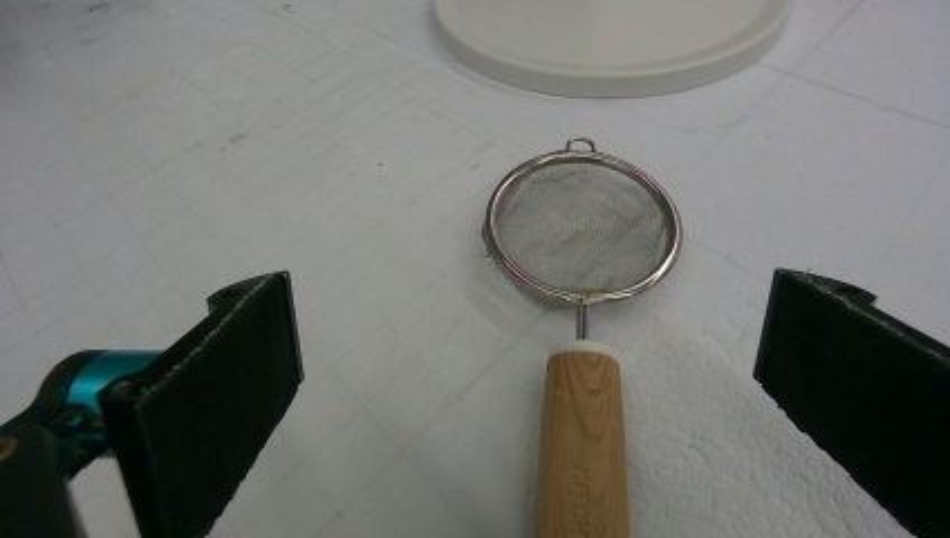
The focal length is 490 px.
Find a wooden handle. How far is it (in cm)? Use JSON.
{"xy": [581, 465], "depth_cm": 12.4}
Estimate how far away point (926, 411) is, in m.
0.062
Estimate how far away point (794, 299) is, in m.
0.082
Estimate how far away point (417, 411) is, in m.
0.152
